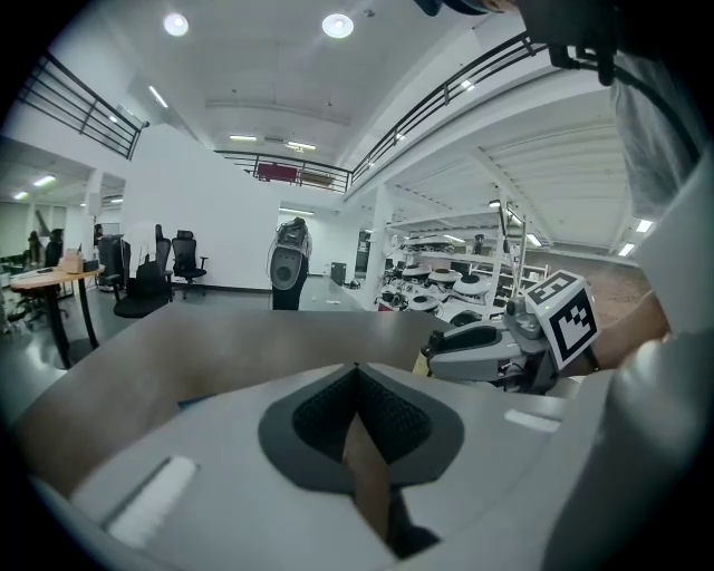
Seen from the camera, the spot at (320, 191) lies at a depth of 453.2 cm.
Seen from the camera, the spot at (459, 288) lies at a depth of 139.1 cm.
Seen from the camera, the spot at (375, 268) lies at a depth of 285.8 cm.
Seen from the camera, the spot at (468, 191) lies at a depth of 265.4 cm.
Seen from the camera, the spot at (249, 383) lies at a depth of 24.5 cm.
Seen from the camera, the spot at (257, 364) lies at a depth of 30.1 cm.
